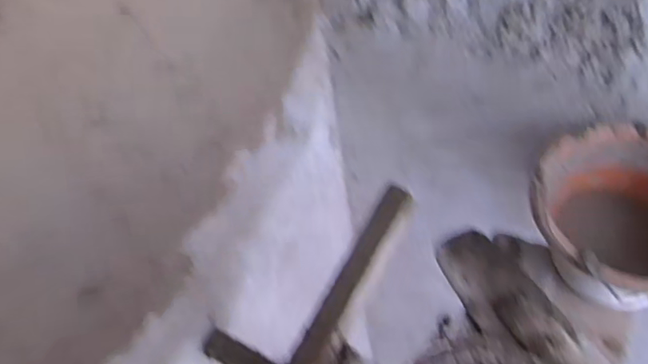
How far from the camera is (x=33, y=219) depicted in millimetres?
545

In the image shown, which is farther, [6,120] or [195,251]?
[195,251]

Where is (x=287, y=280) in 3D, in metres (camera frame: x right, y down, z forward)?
(-0.069, 0.191, 1.203)

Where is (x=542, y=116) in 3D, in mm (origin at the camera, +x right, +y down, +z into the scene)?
(332, -100, 889)

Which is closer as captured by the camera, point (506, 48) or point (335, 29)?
point (506, 48)

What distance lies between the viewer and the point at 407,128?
106.3cm

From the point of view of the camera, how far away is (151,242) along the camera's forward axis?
0.731 meters

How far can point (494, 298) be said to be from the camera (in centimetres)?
85.5

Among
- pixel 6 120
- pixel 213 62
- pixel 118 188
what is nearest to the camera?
pixel 6 120

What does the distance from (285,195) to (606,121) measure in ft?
1.752

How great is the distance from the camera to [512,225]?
40.31 inches

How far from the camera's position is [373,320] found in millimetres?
927

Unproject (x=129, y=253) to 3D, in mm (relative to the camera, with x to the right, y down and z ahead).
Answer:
(-215, 78, 700)

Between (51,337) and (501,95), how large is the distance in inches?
25.94

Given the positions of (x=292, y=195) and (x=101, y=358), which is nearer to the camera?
(x=101, y=358)

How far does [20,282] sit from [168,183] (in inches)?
7.72

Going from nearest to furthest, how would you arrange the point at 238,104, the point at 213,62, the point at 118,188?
the point at 118,188, the point at 213,62, the point at 238,104

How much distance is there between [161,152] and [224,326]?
1.340 feet

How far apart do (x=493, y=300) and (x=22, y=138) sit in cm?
63.0

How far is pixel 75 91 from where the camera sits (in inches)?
21.10

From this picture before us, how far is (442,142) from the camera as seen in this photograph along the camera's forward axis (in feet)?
3.418

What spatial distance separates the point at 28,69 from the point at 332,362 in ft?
1.894

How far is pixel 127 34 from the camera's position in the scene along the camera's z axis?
0.578 m
